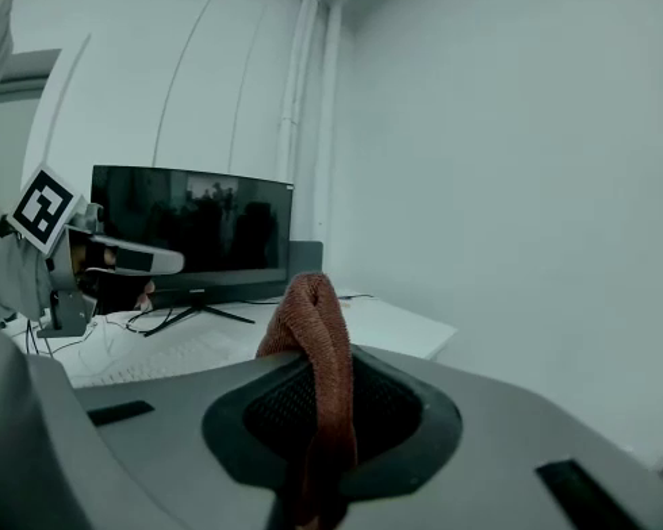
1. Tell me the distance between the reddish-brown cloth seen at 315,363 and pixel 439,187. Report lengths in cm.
Roughly 77.0 centimetres
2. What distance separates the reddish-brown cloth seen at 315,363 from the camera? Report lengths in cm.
Roughly 8.9 centimetres
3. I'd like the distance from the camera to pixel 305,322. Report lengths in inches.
Roughly 3.6 inches
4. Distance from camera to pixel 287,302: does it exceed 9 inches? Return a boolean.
False
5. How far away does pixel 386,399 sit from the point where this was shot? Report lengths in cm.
Roughly 7.6 centimetres
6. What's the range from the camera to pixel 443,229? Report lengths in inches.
Roughly 26.4 inches
